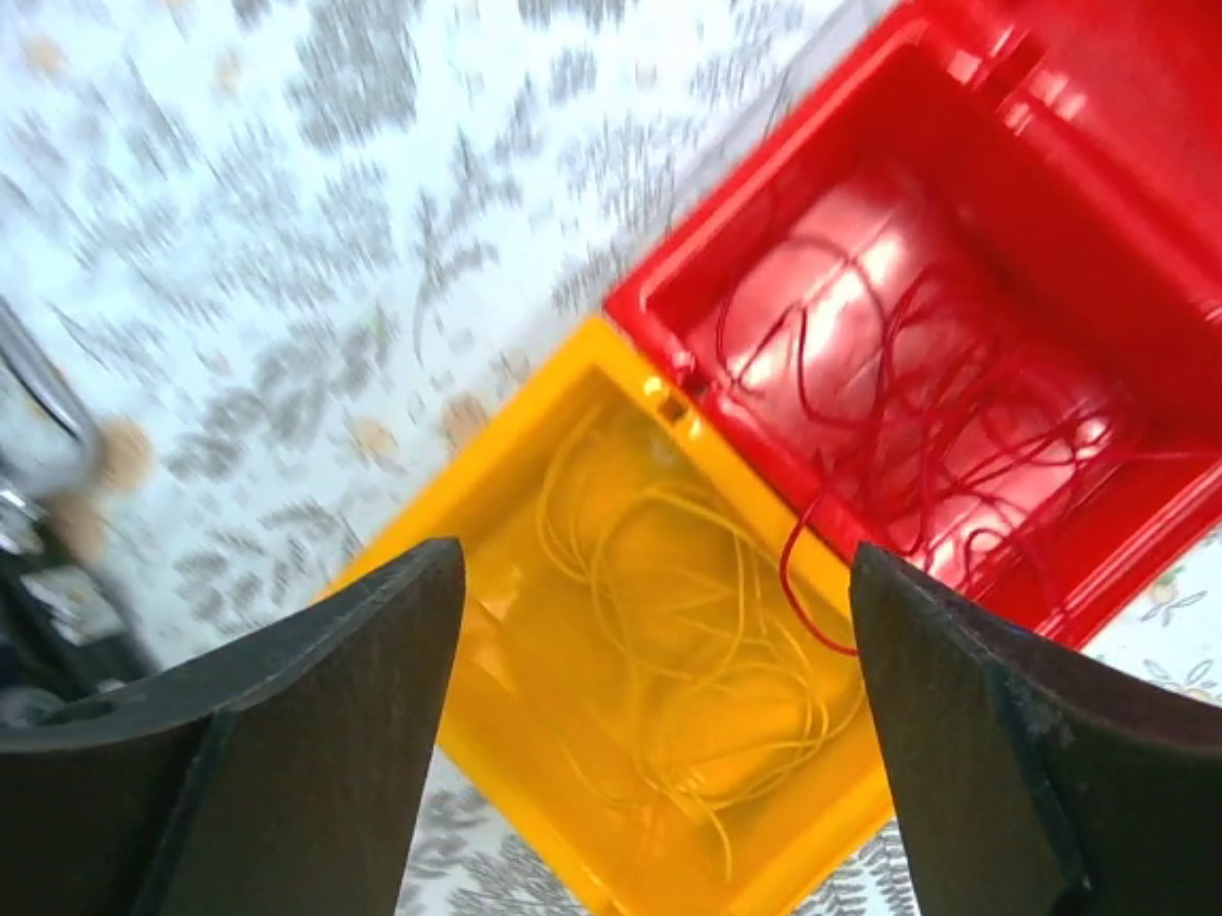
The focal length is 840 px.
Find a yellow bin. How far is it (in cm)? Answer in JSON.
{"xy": [704, 891], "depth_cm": 27.0}
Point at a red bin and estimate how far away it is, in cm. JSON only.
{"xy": [1148, 222], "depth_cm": 21.4}
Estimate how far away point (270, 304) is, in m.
0.32
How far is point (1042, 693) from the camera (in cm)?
8.1
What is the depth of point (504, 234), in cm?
31.0
